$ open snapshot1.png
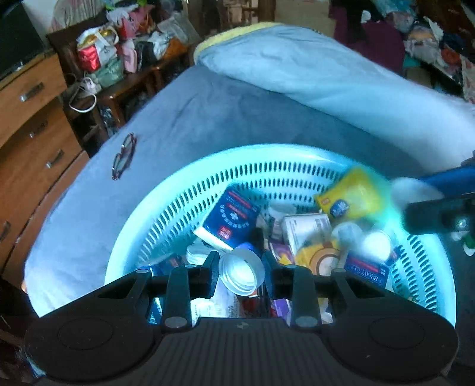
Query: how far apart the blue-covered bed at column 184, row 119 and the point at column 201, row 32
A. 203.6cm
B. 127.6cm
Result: A.
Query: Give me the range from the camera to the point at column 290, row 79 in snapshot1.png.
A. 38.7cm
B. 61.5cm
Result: B.
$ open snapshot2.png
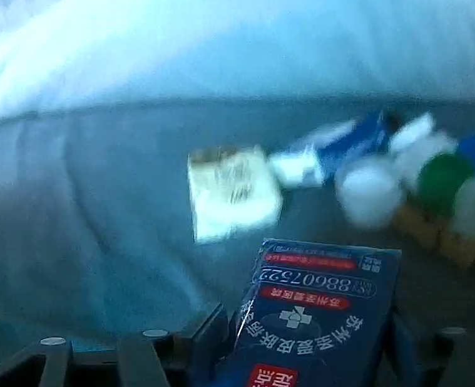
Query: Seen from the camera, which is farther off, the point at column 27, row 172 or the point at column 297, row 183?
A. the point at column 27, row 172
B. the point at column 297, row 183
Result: A.
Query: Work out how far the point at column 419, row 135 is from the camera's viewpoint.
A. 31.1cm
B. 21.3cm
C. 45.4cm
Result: A.
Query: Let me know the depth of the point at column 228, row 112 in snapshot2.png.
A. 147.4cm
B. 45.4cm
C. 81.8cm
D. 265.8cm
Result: B.
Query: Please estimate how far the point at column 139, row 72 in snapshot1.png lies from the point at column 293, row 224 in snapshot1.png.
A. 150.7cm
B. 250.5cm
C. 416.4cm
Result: A.
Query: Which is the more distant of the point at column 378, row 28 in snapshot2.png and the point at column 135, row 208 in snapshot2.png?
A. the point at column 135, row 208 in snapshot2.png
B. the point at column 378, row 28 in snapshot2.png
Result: B.
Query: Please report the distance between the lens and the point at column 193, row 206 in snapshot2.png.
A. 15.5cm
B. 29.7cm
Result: B.
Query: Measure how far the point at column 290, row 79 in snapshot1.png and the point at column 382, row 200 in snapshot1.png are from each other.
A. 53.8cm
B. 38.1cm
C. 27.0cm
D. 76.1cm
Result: A.
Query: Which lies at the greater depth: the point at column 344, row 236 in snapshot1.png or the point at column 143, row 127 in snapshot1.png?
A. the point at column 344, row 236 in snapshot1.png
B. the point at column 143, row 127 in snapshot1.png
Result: B.
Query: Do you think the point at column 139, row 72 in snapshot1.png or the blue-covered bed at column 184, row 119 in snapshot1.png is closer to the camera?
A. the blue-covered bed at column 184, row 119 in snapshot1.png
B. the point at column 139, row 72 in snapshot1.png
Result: A.
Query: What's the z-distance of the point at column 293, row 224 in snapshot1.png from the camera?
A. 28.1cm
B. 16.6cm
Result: A.
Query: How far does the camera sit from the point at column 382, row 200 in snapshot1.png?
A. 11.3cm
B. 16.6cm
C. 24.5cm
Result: C.
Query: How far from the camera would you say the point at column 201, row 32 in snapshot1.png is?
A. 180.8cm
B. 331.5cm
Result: A.
